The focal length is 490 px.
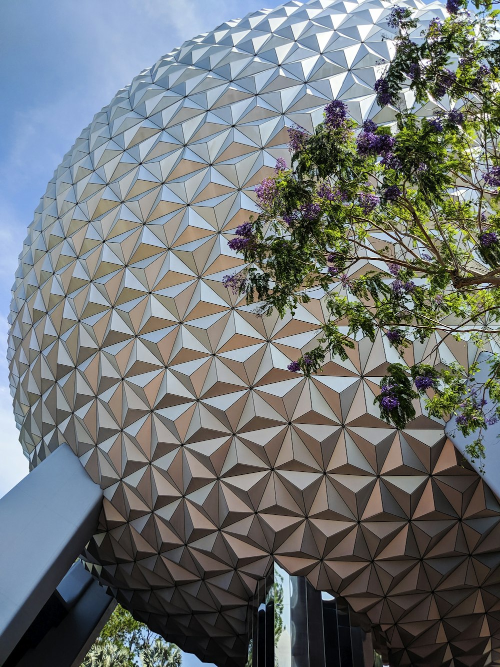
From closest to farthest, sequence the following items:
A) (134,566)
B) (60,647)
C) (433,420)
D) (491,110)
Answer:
(491,110) → (433,420) → (134,566) → (60,647)

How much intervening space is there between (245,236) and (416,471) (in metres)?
7.03

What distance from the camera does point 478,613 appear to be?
12.4 m

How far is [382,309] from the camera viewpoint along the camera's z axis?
7.87m

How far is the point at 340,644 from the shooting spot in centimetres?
1104

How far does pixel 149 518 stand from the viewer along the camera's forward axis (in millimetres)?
13055

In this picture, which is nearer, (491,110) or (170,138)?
(491,110)

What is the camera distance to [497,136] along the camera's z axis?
743 cm

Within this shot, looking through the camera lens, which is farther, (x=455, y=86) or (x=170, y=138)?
(x=170, y=138)

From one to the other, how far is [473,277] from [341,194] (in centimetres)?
242

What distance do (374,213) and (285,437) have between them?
6.07 meters

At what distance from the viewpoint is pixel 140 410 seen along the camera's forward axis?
42.7ft

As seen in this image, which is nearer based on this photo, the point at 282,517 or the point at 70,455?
the point at 282,517

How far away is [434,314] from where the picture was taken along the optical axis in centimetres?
827

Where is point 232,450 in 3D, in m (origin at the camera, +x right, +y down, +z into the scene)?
(-0.44, 2.93, 12.19)

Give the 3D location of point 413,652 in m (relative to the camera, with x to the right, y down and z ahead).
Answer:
(4.49, 8.77, 13.39)

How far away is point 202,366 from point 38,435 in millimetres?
7350

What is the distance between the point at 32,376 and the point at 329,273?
12047mm

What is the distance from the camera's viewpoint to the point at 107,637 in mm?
27625

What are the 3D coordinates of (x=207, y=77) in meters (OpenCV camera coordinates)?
(-1.40, -8.36, 15.91)

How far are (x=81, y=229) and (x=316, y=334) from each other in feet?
27.9

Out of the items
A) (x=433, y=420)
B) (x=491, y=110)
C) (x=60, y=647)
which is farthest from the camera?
(x=60, y=647)

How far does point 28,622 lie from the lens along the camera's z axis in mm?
11273
